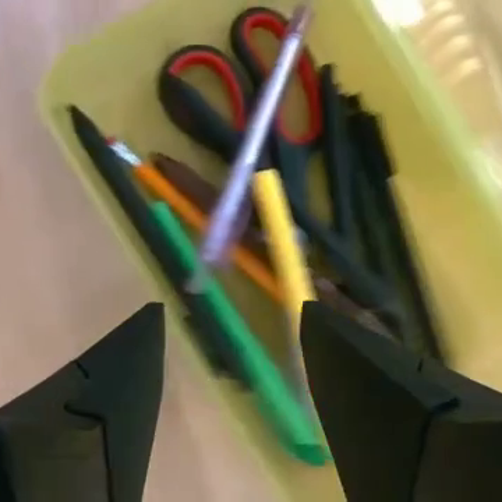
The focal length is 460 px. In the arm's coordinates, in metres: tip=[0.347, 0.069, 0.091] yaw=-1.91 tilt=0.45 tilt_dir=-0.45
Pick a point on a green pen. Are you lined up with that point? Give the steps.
Green pen: pixel (296, 427)
Where the gripper would land: (217, 314)
Error right in the image ≈ 0.034 m
Error up in the image ≈ -0.047 m
Image right, in the arm's axes = (cos(yaw), sin(yaw)) = (cos(-1.91), sin(-1.91)) = (-0.333, -0.943)
Image up, in the arm's axes = (-sin(yaw), cos(yaw)) = (0.943, -0.333)
Move = error right · image right + error up · image up = 0.034 · (-0.333, -0.943) + (-0.047) · (0.943, -0.333) = (-0.056, -0.016) m
New position = tip + move = (0.347, 0.069) + (-0.056, -0.016) = (0.291, 0.053) m
Distance to move = √((-0.056)² + (-0.016)²) = 0.058 m
Lined up (within 0.02 m)? 0.058 ≥ 0.02, so no
